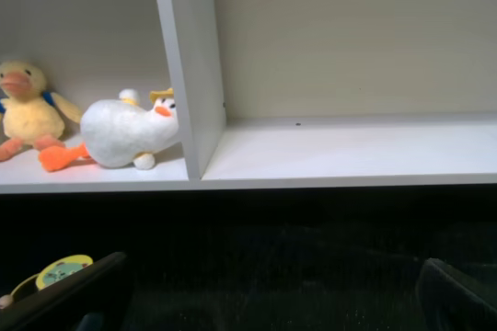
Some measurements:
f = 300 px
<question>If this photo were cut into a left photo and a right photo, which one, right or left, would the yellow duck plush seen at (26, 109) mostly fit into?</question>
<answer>Left</answer>
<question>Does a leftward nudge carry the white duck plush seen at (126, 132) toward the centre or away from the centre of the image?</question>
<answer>Away from the centre</answer>
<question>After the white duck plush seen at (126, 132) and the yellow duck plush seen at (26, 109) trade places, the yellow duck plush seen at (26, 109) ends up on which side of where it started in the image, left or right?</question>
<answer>Right</answer>
